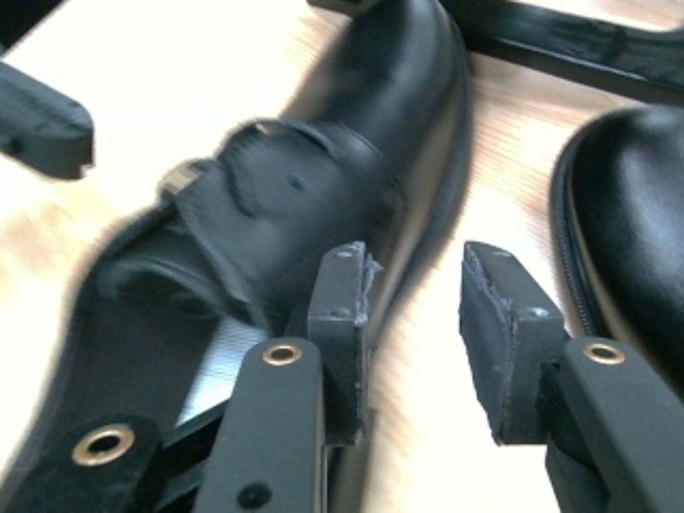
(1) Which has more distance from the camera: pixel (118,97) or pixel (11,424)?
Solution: Pixel (118,97).
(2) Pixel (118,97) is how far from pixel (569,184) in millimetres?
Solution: 318 millimetres.
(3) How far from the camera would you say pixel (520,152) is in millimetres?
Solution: 210 millimetres.
